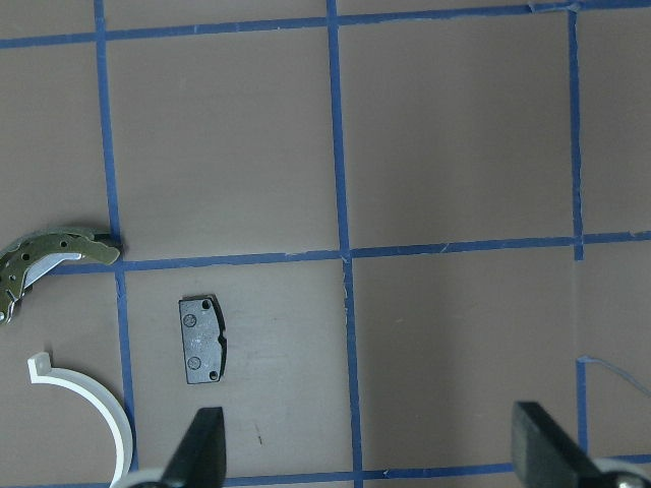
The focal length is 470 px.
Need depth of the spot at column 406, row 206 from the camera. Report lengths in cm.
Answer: The spot at column 406, row 206 sits about 49 cm away.
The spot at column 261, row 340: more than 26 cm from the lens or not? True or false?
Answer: true
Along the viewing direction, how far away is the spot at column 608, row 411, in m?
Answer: The camera is 0.50 m from the spot at column 608, row 411.
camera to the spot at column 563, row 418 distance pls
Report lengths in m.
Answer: The spot at column 563, row 418 sits about 0.50 m away.
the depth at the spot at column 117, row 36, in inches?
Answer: It's 19 in away.
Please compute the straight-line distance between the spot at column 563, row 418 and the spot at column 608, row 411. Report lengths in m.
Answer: Just about 0.05 m.
